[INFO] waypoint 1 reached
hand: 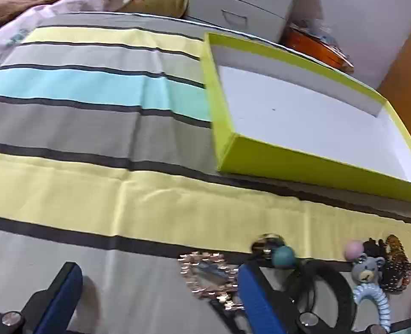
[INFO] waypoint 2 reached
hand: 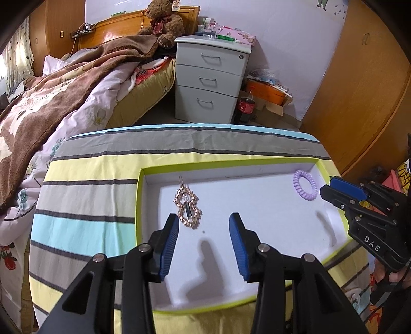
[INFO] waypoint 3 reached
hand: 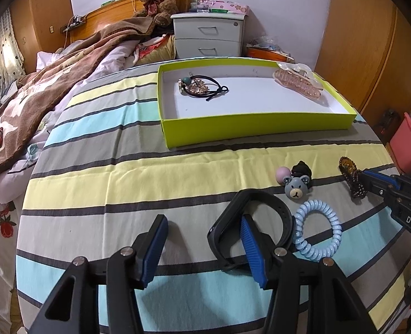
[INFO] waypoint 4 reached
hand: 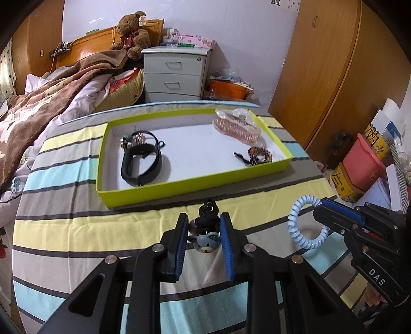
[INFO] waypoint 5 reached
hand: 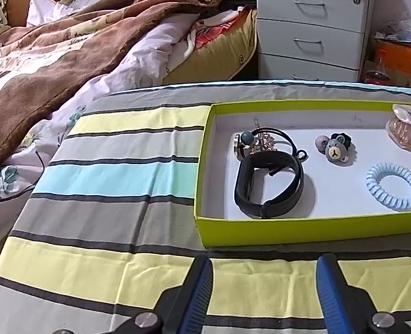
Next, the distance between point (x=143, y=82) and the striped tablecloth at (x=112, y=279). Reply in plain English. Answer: In the real scene, point (x=143, y=82) and the striped tablecloth at (x=112, y=279) are separated by 0.527 m, point to point.
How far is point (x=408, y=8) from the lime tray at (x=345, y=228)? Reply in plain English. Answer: The straight-line distance between point (x=408, y=8) and the lime tray at (x=345, y=228) is 1.327 m.
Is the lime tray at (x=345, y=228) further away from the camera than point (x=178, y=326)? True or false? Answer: true
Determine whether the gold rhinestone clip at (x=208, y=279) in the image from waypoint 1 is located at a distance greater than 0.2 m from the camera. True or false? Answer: false
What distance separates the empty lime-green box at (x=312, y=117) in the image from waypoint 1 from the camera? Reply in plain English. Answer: From the lens, the empty lime-green box at (x=312, y=117) in the image from waypoint 1 is about 0.251 m away.
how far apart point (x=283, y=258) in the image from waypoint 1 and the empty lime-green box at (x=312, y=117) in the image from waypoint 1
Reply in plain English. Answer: The 3D distance between point (x=283, y=258) in the image from waypoint 1 and the empty lime-green box at (x=312, y=117) in the image from waypoint 1 comes to 0.171 m.
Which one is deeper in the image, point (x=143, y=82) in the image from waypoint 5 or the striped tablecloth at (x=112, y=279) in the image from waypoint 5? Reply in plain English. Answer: Seen from the camera, of the striped tablecloth at (x=112, y=279) in the image from waypoint 5 and point (x=143, y=82) in the image from waypoint 5 the further one is point (x=143, y=82) in the image from waypoint 5.
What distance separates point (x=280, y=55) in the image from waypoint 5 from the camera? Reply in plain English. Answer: The camera is separated from point (x=280, y=55) in the image from waypoint 5 by 1.018 m.
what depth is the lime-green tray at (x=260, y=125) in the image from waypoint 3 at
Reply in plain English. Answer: The lime-green tray at (x=260, y=125) in the image from waypoint 3 sits 0.158 m from the camera.
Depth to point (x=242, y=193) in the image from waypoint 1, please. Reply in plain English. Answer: Along the camera's viewing axis, point (x=242, y=193) in the image from waypoint 1 is 0.167 m out.
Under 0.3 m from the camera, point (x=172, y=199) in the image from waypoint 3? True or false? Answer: true
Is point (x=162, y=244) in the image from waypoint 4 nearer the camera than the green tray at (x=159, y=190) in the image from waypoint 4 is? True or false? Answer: true
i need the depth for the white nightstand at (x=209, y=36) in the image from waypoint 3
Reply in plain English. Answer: Seen from the camera, the white nightstand at (x=209, y=36) in the image from waypoint 3 lies at a depth of 0.743 m.
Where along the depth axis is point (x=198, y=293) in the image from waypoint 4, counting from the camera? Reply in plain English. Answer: Relative to the camera, point (x=198, y=293) in the image from waypoint 4 sits at a depth of 0.123 m.
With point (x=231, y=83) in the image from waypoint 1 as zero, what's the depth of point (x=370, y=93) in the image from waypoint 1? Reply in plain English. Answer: With point (x=231, y=83) in the image from waypoint 1 set to zero depth, point (x=370, y=93) in the image from waypoint 1 sits at 0.062 m.
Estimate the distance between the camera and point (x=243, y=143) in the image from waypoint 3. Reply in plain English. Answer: The scene depth at point (x=243, y=143) in the image from waypoint 3 is 0.167 m.
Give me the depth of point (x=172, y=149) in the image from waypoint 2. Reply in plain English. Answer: In camera coordinates, point (x=172, y=149) in the image from waypoint 2 has a depth of 0.227 m.
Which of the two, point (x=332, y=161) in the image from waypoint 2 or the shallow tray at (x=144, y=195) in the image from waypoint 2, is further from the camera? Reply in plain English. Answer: Given point (x=332, y=161) in the image from waypoint 2 and the shallow tray at (x=144, y=195) in the image from waypoint 2, the farther one from the lens is point (x=332, y=161) in the image from waypoint 2.
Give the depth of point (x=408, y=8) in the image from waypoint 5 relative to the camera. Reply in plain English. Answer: Relative to the camera, point (x=408, y=8) in the image from waypoint 5 sits at a depth of 0.957 m.
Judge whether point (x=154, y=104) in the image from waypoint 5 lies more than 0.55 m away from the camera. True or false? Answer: false
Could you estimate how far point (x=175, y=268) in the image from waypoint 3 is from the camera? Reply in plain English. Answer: In camera coordinates, point (x=175, y=268) in the image from waypoint 3 has a depth of 0.101 m.
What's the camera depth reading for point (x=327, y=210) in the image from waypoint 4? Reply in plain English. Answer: Point (x=327, y=210) in the image from waypoint 4 sits 0.110 m from the camera.
